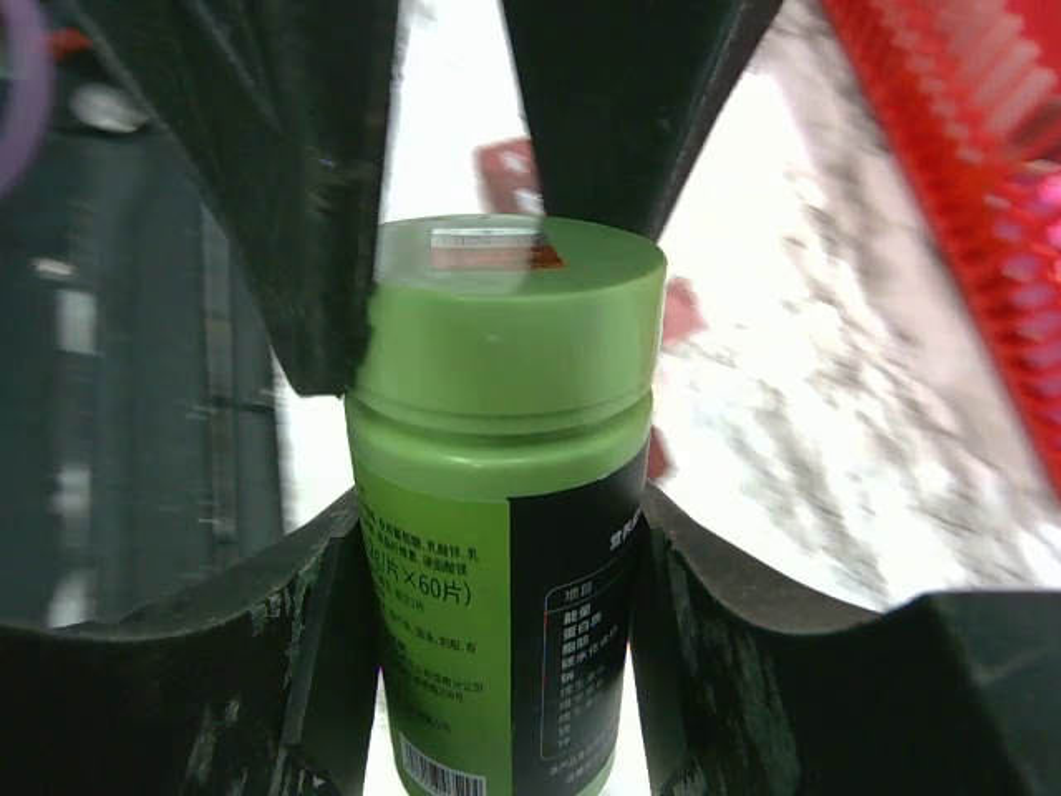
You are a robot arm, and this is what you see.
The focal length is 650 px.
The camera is 32 cm above the table.
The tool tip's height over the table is 17 cm.
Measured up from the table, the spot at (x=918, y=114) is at 4 cm.
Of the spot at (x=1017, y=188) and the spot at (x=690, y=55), the spot at (x=690, y=55) is higher.
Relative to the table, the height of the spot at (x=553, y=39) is 23 cm.
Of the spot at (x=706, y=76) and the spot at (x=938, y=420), the spot at (x=706, y=76) is higher.
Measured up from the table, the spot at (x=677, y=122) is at 23 cm.
